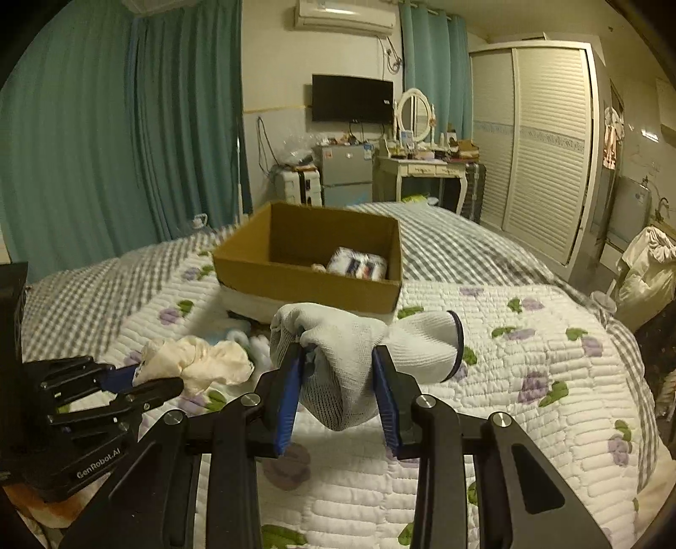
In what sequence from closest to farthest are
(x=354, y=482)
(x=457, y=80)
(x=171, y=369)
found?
(x=171, y=369) < (x=354, y=482) < (x=457, y=80)

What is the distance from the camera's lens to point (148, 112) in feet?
4.280

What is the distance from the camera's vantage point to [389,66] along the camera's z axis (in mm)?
1709

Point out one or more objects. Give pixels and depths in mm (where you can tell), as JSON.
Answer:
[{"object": "wrapped pack", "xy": [359, 264], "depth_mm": 369}, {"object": "white knit glove", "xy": [363, 354], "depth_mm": 115}, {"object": "wardrobe", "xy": [544, 139]}]

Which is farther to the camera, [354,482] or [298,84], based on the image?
[298,84]

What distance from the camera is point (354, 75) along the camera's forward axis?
5.555 feet

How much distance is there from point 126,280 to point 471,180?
2.524 m

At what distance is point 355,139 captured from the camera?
1802 mm

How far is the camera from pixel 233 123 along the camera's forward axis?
1710 millimetres

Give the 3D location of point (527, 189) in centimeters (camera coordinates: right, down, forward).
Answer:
(167.5, -82.6, 173.2)

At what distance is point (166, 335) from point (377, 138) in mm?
2268

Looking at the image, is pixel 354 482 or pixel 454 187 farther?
pixel 454 187

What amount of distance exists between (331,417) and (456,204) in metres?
2.480

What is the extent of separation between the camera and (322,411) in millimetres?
115

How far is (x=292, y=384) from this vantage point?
0.092 metres

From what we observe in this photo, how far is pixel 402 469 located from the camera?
0.177 m

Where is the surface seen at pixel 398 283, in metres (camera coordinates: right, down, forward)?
(0.061, 0.000, 0.258)

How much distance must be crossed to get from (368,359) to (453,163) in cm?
231.0
